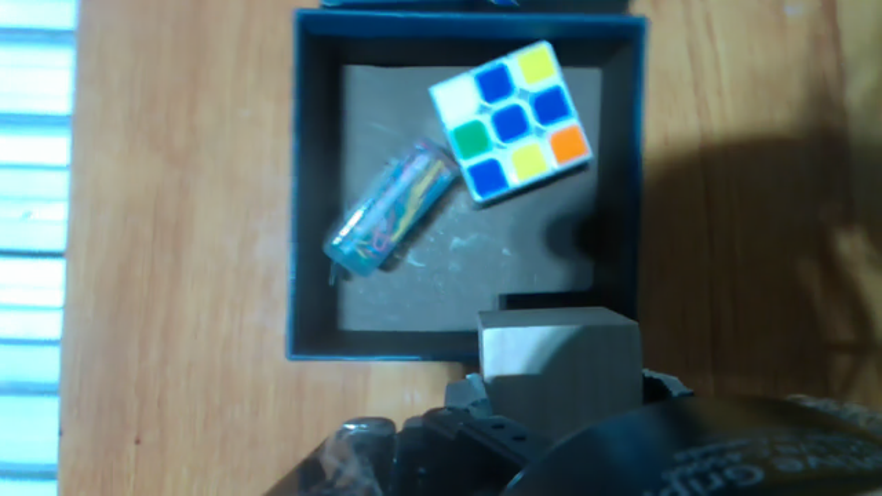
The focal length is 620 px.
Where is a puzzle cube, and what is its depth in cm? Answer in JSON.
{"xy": [510, 120], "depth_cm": 27.1}
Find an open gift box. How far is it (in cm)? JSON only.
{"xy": [316, 207], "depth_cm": 29.1}
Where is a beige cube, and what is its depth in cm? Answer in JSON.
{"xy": [560, 361], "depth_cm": 17.3}
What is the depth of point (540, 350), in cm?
17.4
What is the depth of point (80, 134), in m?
0.332
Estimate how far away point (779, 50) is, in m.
0.330
